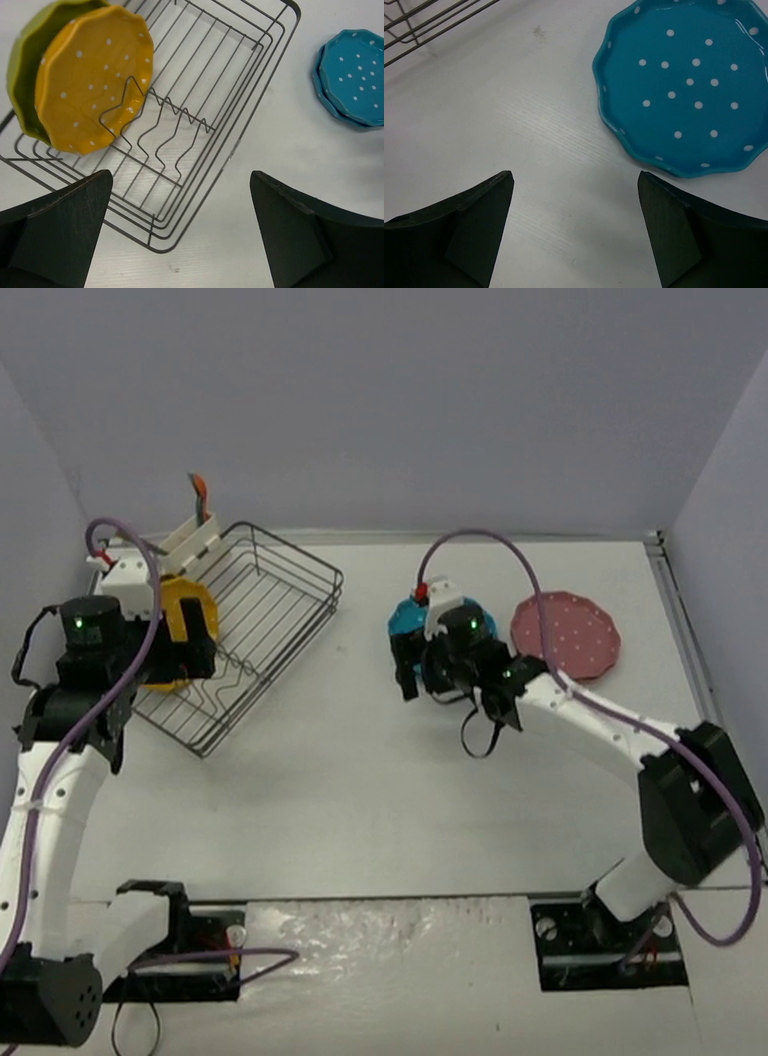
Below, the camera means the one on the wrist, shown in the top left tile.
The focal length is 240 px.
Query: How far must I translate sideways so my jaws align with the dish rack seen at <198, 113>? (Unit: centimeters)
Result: Right by 2.0 centimeters.
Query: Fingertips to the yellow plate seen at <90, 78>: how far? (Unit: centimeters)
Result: 19.6 centimeters.
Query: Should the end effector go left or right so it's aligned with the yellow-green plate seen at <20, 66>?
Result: Left.
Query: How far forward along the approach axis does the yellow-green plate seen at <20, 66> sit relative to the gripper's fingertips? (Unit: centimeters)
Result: 11.5 centimeters.
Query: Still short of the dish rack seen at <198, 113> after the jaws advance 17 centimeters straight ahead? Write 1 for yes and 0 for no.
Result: 1
